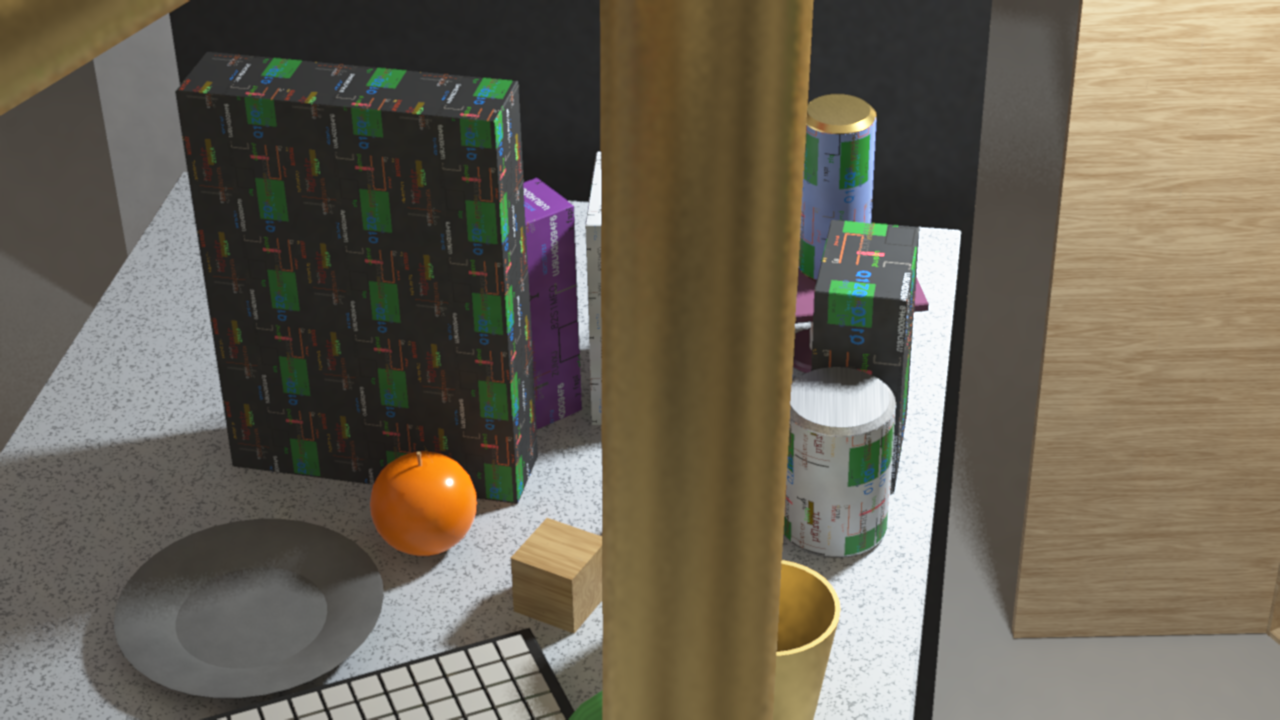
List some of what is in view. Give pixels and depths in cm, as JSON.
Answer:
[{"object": "block", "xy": [558, 575], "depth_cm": 142.8}, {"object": "can", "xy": [838, 462], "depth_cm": 145.6}]

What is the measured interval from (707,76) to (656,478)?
194 mm

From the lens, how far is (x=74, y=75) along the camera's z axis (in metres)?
3.64

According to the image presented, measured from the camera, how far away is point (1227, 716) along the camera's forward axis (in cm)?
241.7

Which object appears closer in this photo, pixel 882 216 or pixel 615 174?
pixel 615 174

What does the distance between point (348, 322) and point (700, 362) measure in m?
0.63

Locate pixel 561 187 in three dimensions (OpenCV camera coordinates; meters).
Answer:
(-0.068, -0.149, 1.937)

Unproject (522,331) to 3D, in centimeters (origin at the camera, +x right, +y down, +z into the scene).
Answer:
(-7.9, -1.9, 151.3)

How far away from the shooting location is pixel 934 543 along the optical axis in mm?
2095

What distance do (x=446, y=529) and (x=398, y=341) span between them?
0.425 feet

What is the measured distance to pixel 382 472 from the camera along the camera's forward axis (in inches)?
59.13

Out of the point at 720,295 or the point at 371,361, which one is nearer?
the point at 720,295

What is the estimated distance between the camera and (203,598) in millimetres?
1478

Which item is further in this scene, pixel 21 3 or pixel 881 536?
pixel 881 536

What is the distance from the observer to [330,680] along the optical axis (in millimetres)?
1419

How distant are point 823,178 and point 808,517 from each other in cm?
26.0

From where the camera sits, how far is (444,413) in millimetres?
1526

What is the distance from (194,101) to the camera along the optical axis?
1424 millimetres
